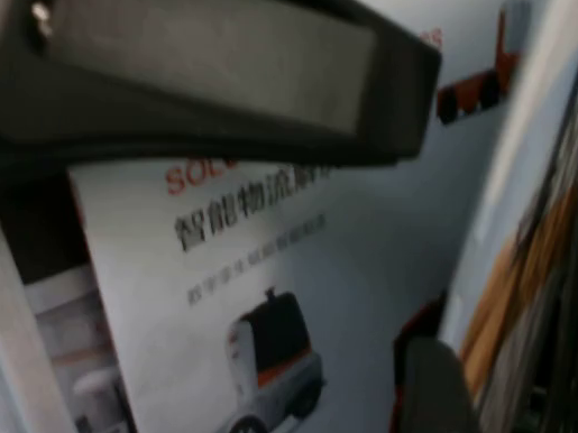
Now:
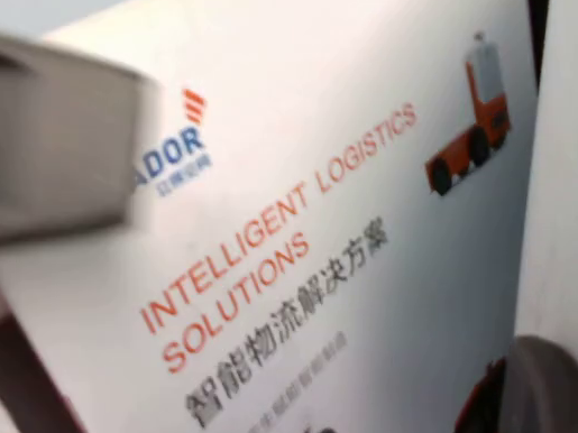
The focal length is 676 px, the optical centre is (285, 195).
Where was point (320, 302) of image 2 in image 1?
[312, 180]
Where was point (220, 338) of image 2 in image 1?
[218, 180]
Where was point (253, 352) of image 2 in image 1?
[242, 203]
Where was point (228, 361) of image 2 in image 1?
[219, 203]
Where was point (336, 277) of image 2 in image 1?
[330, 164]
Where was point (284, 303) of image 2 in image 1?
[280, 170]
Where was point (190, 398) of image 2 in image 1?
[179, 221]
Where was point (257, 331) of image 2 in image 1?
[251, 186]
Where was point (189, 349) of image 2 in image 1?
[189, 179]
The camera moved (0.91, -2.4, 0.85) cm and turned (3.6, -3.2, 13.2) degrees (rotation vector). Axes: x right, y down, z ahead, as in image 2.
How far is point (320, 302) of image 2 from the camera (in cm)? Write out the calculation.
Same point in image 1: (312, 180)
Lens distortion: small
Corrected for the turn = (312, 180) rotated by (-3.6, 3.2, -13.2) degrees = (350, 212)
Disparity in y = 212 - 302 = -90 px
Pixels from centre = 212 - 195 = 17 px
Depth = (focal length * move down - pixels from centre * move ahead) / disparity = (676 * (-2.4) - 17 * 0.85) / (-90) = (-1622.4 - 14.45) / (-90) = -1636.85 / (-90) = 18.2 cm
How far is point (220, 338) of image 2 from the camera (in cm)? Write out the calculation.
Same point in image 1: (218, 180)
Lens distortion: small
Corrected for the turn = (218, 180) rotated by (-3.6, 3.2, -13.2) degrees = (259, 233)
Disparity in y = 233 - 338 = -105 px
Pixels from centre = 233 - 195 = 38 px
Depth = (focal length * move down - pixels from centre * move ahead) / disparity = (676 * (-2.4) - 38 * 0.85) / (-105) = (-1622.4 - 32.3) / (-105) = -1654.7 / (-105) = 15.8 cm
